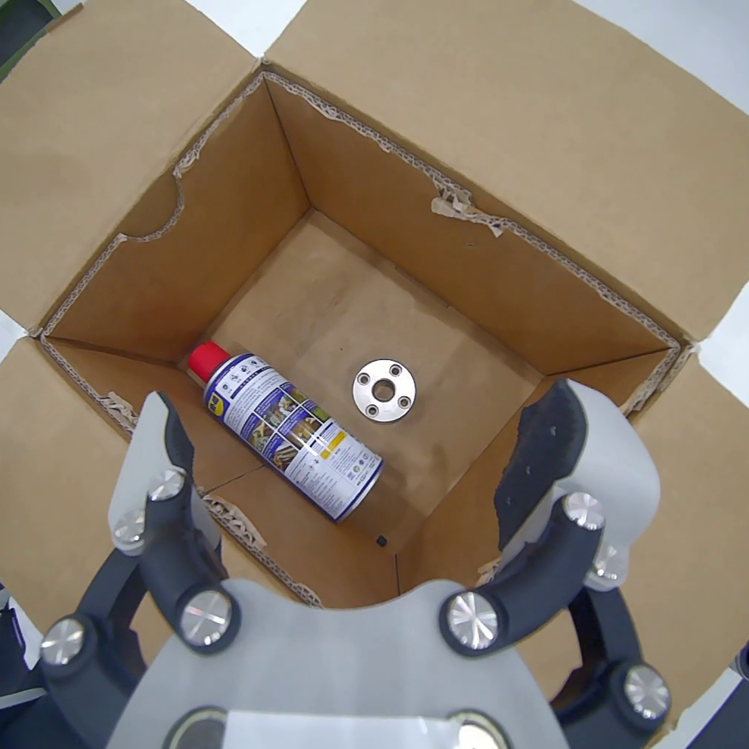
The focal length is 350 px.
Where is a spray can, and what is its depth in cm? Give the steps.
Position in the image: (295, 434)
Opposite edges: (197, 349), (366, 497)
Apparent size = √((366 − 197)² + (497 − 349)²) = 225 px
Actual size ≈ 19.2 cm
Distance = focal length × actual size / apparent size = 350 × 19.2 / 225 = 29.9 cm
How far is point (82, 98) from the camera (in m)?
0.21
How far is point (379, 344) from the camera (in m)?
0.34
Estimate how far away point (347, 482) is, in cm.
27.1
